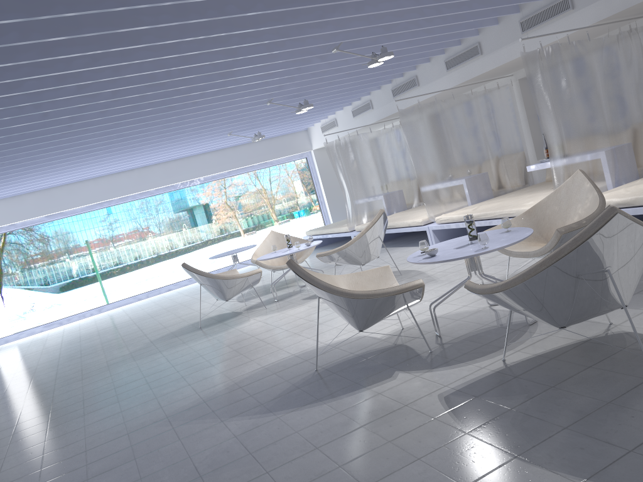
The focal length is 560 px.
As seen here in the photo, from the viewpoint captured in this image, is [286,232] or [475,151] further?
[286,232]

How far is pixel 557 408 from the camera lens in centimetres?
232

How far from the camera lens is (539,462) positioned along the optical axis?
1.98 metres

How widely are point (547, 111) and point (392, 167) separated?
4533 mm

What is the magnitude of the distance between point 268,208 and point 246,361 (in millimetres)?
9384

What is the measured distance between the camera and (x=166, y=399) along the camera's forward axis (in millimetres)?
3941

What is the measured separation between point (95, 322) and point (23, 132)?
456 centimetres

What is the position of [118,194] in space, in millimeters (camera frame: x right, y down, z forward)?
(-3814, -881, 10488)

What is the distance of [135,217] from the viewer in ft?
40.3

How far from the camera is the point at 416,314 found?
4.35 metres

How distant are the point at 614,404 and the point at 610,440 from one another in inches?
11.1

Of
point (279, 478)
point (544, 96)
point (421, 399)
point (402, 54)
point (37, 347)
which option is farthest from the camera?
point (37, 347)

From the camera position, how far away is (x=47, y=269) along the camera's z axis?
455 inches

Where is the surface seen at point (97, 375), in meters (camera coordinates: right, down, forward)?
(-2.14, 1.28, 5.31)

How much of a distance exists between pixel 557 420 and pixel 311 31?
3804mm

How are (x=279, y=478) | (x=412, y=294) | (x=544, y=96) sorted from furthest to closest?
(x=544, y=96) → (x=412, y=294) → (x=279, y=478)

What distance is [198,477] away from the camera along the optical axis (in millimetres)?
2593

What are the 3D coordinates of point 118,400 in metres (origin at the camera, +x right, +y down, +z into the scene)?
(-1.56, 1.22, 4.27)

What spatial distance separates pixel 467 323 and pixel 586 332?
0.86 meters

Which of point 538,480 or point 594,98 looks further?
point 594,98

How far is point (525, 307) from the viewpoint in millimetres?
2590

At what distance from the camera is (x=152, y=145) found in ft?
28.5
